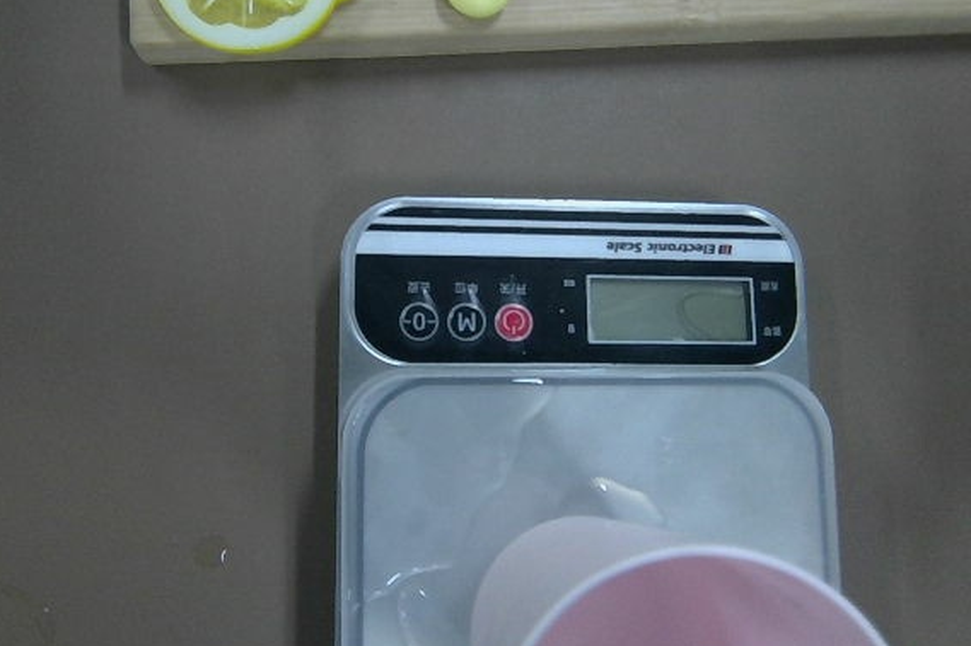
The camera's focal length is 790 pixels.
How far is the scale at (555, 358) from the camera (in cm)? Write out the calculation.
True size ≈ 14.2 cm
Opposite edges: (340, 446), (830, 446)
Apparent size = 830 − 340 = 490 px
Depth = focal length × true size ÷ apparent size = 790 × 14.2 ÷ 490 = 22.9 cm
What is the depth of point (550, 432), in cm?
22.4
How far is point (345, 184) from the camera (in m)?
0.262
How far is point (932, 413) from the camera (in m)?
0.275
